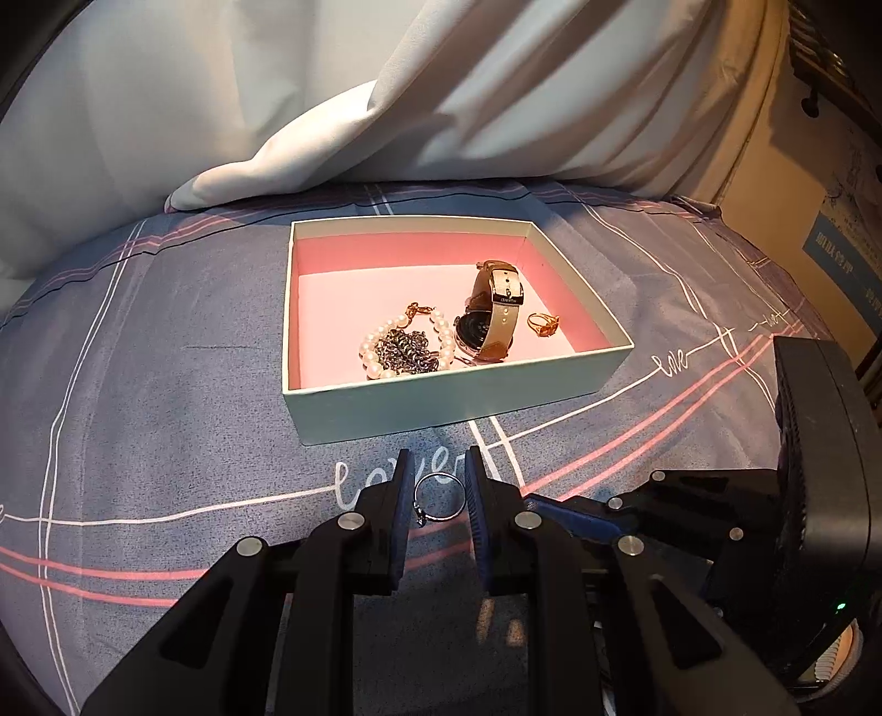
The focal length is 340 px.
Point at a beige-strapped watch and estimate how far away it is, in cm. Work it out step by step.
Position in the image: (476, 331)
Edges: (474, 358), (506, 262)
Apparent size = sqrt((506 - 474)**2 + (358 - 262)**2) = 101 px
True size ~ 6.4 cm
Depth = focal length * true size / apparent size = 340 * 6.4 / 101 = 21.5 cm
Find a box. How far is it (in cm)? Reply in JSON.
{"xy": [356, 272], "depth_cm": 25.5}
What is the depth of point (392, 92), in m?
0.180
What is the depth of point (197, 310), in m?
0.206
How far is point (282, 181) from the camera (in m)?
0.254
